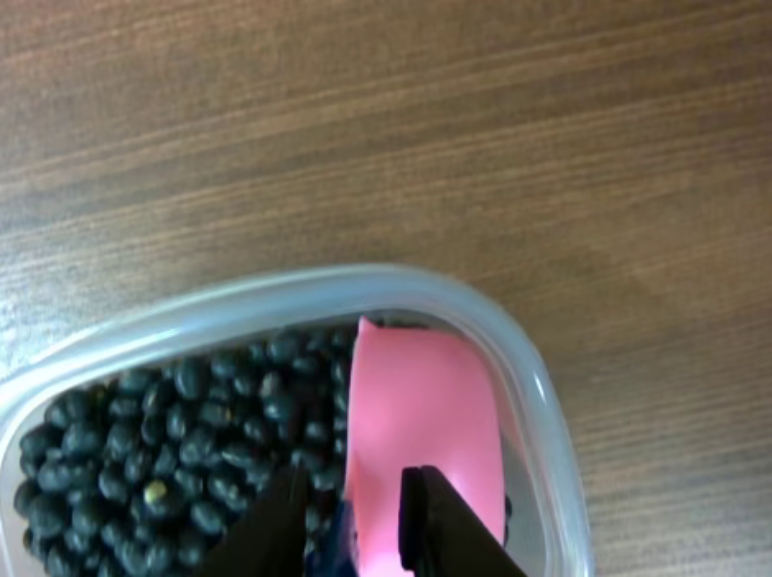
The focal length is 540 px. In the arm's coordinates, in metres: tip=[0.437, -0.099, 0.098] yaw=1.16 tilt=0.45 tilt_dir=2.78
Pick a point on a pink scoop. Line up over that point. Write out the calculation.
Pink scoop: at (423, 421)
Going straight down, the gripper lands at: (364, 444)
Error right in the picture ≈ 0.014 m
Error up in the picture ≈ 0.005 m
Picture right, in the arm's axes = (cos(yaw), sin(yaw)) = (cos(1.16), sin(1.16)) = (0.399, 0.917)
Picture up, in the arm's axes = (-sin(yaw), cos(yaw)) = (-0.917, 0.399)
Move = error right × picture right + error up × picture up = 0.014 × (0.399, 0.917) + 0.005 × (-0.917, 0.399) = (0.001, 0.015) m
Goal = tip + move = (0.437, -0.099) + (0.001, 0.015) = (0.438, -0.084) m
Length of the move = √(0.001² + 0.015²) = 0.015 m
Lined up to begin with (within 0.02 m)? 0.015 < 0.02, so yes
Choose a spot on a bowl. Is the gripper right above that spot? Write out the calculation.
Bowl: at (237, 311)
Going straight down, the gripper lands at: (364, 444)
Error right in the picture ≈ -0.031 m
Error up in the picture ≈ 0.031 m
Picture right, in the arm's axes = (cos(yaw), sin(yaw)) = (cos(1.16), sin(1.16)) = (0.399, 0.917)
Picture up, in the arm's axes = (-sin(yaw), cos(yaw)) = (-0.917, 0.399)
Move = error right × picture right + error up × picture up = -0.031 × (0.399, 0.917) + 0.031 × (-0.917, 0.399) = (-0.041, -0.016) m
Goal = tip + move = (0.437, -0.099) + (-0.041, -0.016) = (0.396, -0.115) m
Length of the move = √((-0.041)² + (-0.016)²) = 0.044 m
Lined up (within 0.02 m)? 0.044 ≥ 0.02, so no
